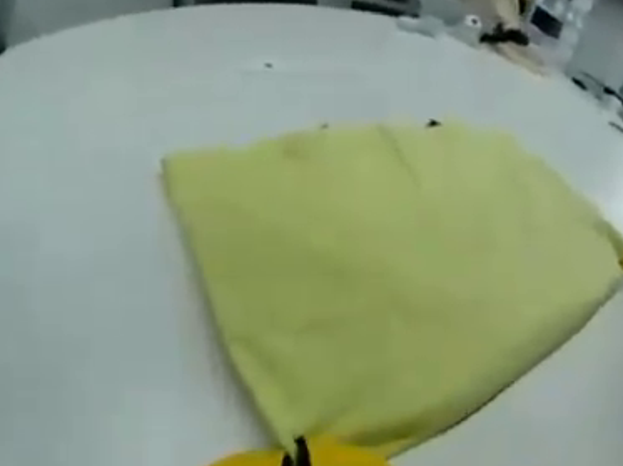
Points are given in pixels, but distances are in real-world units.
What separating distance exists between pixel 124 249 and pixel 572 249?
30.9cm

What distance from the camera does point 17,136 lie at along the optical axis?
0.809ft

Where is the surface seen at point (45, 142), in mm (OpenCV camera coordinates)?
(-227, -88, 240)

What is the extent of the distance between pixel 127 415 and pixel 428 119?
0.367 metres

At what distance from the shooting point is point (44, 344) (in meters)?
0.124

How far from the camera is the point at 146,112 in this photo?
0.283 m

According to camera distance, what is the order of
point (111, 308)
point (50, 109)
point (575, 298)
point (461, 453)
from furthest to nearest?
point (50, 109) → point (575, 298) → point (111, 308) → point (461, 453)

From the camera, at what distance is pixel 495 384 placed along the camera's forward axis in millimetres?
139

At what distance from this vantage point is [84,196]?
0.645 feet

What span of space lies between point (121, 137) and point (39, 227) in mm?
107

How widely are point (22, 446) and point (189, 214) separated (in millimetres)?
149

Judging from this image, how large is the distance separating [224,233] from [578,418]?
22.6 centimetres

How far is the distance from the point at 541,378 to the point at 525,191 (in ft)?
0.565

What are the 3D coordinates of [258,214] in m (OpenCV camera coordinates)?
(-0.028, -0.010, 0.188)

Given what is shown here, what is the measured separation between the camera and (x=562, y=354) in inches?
6.44

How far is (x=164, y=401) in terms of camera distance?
12.0cm

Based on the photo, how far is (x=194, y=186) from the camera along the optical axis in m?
0.206

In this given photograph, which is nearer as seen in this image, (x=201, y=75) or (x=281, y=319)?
(x=281, y=319)

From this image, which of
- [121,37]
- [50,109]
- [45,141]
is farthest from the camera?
[121,37]

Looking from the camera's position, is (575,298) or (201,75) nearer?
(575,298)

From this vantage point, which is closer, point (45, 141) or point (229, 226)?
point (229, 226)

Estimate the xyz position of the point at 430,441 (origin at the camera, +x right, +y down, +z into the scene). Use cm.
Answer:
(5.1, 8.4, 12.3)

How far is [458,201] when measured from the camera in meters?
0.230
